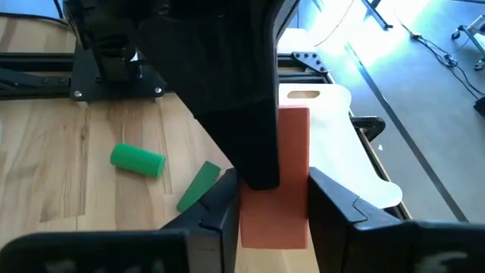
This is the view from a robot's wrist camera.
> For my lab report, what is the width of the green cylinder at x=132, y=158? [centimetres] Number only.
3.0
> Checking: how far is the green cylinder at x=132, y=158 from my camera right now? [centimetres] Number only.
31.1
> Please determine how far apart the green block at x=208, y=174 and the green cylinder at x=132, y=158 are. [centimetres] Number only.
9.9
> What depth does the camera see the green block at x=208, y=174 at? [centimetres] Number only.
33.5
